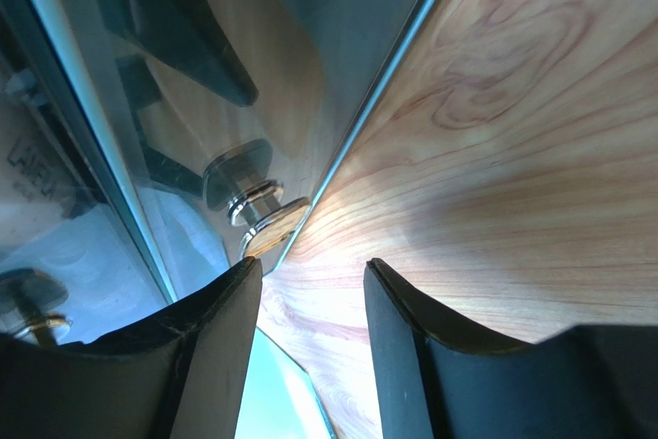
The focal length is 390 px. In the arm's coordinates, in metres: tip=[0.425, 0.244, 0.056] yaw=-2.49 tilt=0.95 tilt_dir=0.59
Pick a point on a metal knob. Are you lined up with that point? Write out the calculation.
Metal knob: at (241, 192)
Spot straight below the gripper: (379, 219)
Offset right in the picture ≈ -0.017 m
Offset up in the picture ≈ 0.032 m
Picture right, in the arm's axes = (cos(yaw), sin(yaw)) = (cos(-2.49), sin(-2.49)) = (-0.795, -0.606)
Picture up, in the arm's axes = (-sin(yaw), cos(yaw)) = (0.606, -0.795)
Move = offset right × picture right + offset up × picture up = -0.017 × (-0.795, -0.606) + 0.032 × (0.606, -0.795) = (0.033, -0.015) m
Goal = tip + move = (0.425, 0.244) + (0.033, -0.015) = (0.458, 0.229) m
Length of the move = √(0.033² + (-0.015)²) = 0.036 m
Lined up (within 0.02 m)? 0.036 ≥ 0.02, so no
